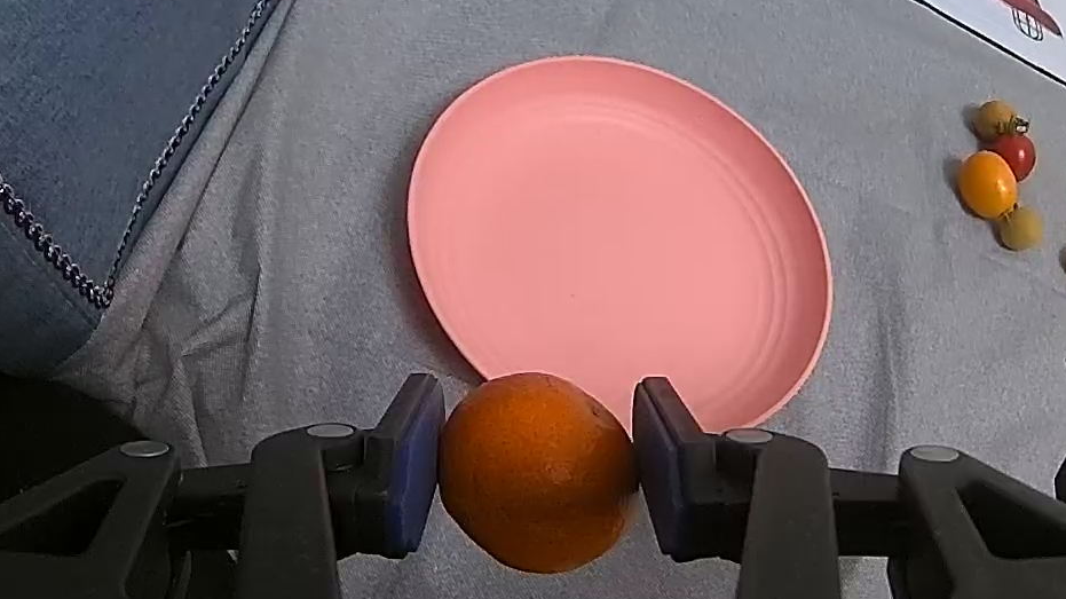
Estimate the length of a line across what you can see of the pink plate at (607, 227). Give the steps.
Actual size ≈ 19.6 cm
Edge pixels: (413, 167), (829, 314)
Size in pixels = sqrt((829 - 413)^2 + (314 - 167)^2) = 441 px
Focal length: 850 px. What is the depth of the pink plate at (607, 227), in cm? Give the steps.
Distance from the camera = focal length * actual size / size in pixels = 850 * 19.6 / 441 = 37.8 cm
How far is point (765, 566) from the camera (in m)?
0.070
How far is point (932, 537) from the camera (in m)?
0.072
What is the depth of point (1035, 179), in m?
0.499
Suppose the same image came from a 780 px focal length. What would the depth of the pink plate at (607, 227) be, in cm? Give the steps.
Distance from the camera = focal length * actual size / size in pixels = 780 * 19.6 / 441 = 34.7 cm
